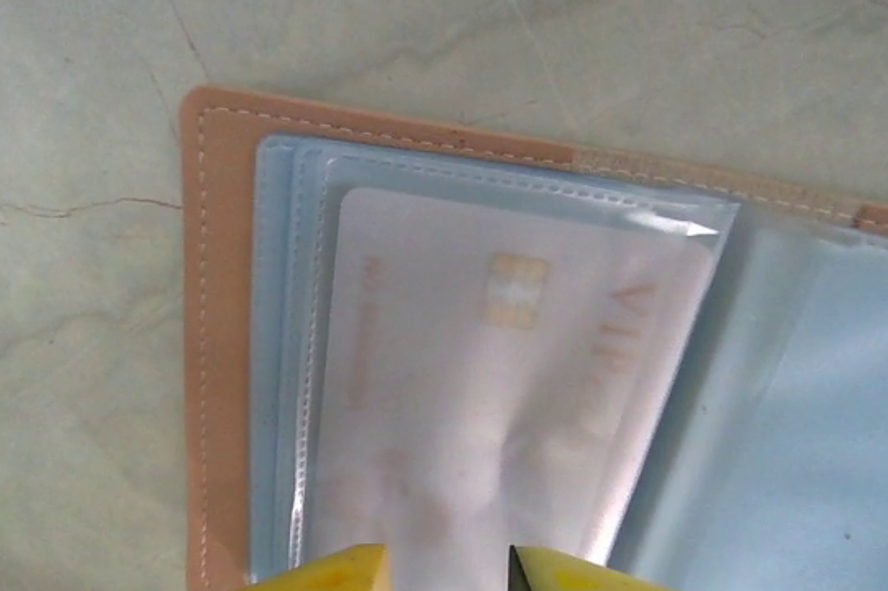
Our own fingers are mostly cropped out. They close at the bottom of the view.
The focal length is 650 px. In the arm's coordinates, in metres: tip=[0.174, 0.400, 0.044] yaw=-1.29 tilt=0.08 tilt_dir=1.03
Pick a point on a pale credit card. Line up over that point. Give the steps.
Pale credit card: pixel (497, 385)
Where the gripper would land: (458, 449)
Gap right in the picture ≈ 0.007 m
Gap up in the picture ≈ 0.015 m
Picture right, in the arm's axes = (cos(yaw), sin(yaw)) = (cos(-1.29), sin(-1.29)) = (0.277, -0.961)
Picture up, in the arm's axes = (-sin(yaw), cos(yaw)) = (0.961, 0.277)
Move = gap right * picture right + gap up * picture up = 0.007 * (0.277, -0.961) + 0.015 * (0.961, 0.277) = (0.016, -0.003) m
Target = tip + move = (0.174, 0.400) + (0.016, -0.003) = (0.190, 0.397) m
Length of the move = sqrt(0.016^2 + (-0.003)^2) = 0.016 m
Lined up to begin with (within 0.02 m)? 0.016 < 0.02, so yes
